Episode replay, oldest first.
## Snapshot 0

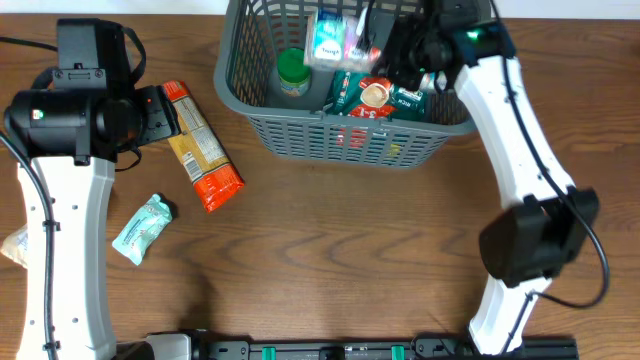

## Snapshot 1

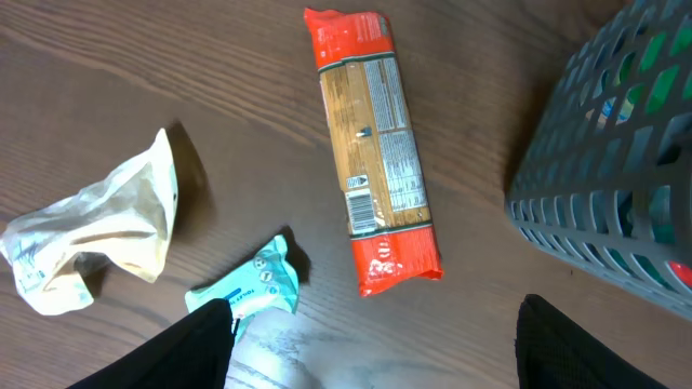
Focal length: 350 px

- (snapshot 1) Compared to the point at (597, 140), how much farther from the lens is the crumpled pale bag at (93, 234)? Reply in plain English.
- By about 4 inches.
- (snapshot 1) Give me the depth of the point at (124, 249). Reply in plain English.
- The point at (124, 249) sits about 13 inches away.
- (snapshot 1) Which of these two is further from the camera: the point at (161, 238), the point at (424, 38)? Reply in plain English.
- the point at (424, 38)
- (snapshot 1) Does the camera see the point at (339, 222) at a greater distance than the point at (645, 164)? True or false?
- true
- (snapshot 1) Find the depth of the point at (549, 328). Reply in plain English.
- Depth: 3 inches.
